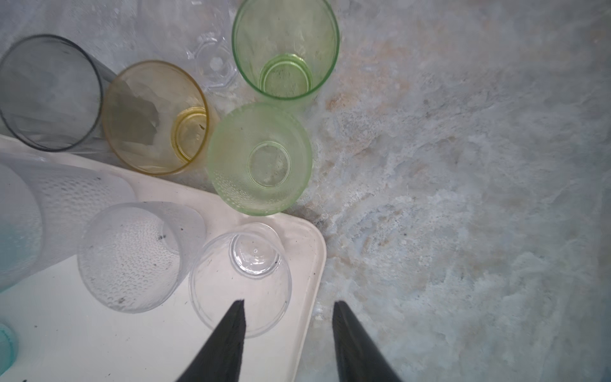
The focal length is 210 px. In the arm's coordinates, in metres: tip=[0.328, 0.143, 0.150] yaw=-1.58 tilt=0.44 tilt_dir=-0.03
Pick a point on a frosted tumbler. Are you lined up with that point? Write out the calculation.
Frosted tumbler: pixel (54, 196)
Going straight down, the gripper lands at: (285, 236)
Error right in the picture ≈ -0.149 m
Error up in the picture ≈ 0.046 m
Picture right, in the arm's axes = (cos(yaw), sin(yaw)) = (cos(-1.58), sin(-1.58)) = (-0.009, -1.000)
Picture up, in the arm's axes = (-sin(yaw), cos(yaw)) = (1.000, -0.009)
Move = error right × picture right + error up × picture up = -0.149 × (-0.009, -1.000) + 0.046 × (1.000, -0.009) = (0.047, 0.149) m
Goal = tip + move = (0.328, 0.143) + (0.047, 0.149) = (0.375, 0.292) m
Distance to move = √(0.047² + 0.149²) = 0.156 m
Lined up (within 0.02 m)? 0.156 ≥ 0.02, so no
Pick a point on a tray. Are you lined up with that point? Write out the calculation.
Tray: pixel (81, 341)
Going straight down, the gripper lands at: (285, 236)
Error right in the picture ≈ -0.225 m
Error up in the picture ≈ -0.111 m
Picture right, in the arm's axes = (cos(yaw), sin(yaw)) = (cos(-1.58), sin(-1.58)) = (-0.009, -1.000)
Picture up, in the arm's axes = (-sin(yaw), cos(yaw)) = (1.000, -0.009)
Move = error right × picture right + error up × picture up = -0.225 × (-0.009, -1.000) + (-0.111) × (1.000, -0.009) = (-0.109, 0.226) m
Goal = tip + move = (0.328, 0.143) + (-0.109, 0.226) = (0.219, 0.369) m
Distance to move = √((-0.109)² + 0.226²) = 0.251 m
Lined up (within 0.02 m)? 0.251 ≥ 0.02, so no
